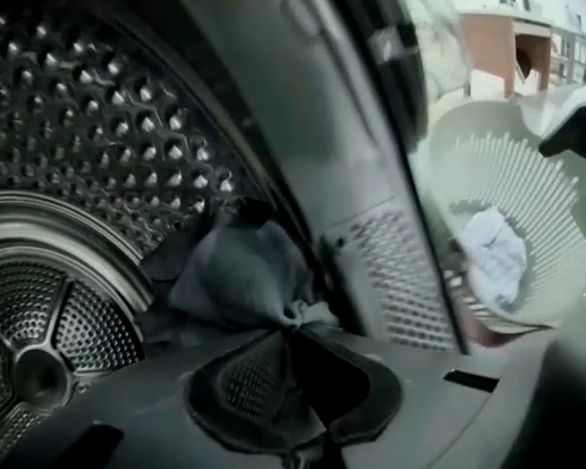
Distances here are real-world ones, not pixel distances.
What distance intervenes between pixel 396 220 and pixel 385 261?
29mm

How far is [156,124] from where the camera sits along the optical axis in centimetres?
14.9

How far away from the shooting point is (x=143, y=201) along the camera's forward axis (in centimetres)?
21.3

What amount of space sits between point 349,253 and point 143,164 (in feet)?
0.884

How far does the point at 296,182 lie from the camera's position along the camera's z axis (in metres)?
0.114

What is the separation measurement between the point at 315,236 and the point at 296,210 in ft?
0.081

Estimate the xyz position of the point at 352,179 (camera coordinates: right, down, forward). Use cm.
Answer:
(4.0, -3.6, 11.0)

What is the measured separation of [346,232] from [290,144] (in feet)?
0.226

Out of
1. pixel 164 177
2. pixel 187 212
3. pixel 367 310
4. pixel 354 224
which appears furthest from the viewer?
pixel 187 212

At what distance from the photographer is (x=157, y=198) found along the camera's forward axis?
21.3 centimetres

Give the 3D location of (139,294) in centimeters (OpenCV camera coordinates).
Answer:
(-30.1, 11.6, 25.4)

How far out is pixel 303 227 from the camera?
13.0 centimetres

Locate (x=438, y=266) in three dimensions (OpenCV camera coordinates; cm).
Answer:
(9.8, 2.0, 9.6)

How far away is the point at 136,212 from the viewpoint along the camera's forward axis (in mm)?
225

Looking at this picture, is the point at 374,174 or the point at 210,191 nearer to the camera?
the point at 374,174

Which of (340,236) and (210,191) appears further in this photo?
(210,191)

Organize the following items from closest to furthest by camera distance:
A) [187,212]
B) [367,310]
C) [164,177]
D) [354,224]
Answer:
[367,310], [354,224], [164,177], [187,212]

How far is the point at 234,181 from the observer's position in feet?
0.665

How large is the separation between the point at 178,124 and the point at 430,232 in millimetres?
261

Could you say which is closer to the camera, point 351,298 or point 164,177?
point 351,298

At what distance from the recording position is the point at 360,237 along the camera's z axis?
11.4 cm

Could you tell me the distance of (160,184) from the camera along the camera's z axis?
0.661 feet

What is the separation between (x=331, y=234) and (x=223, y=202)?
164 millimetres
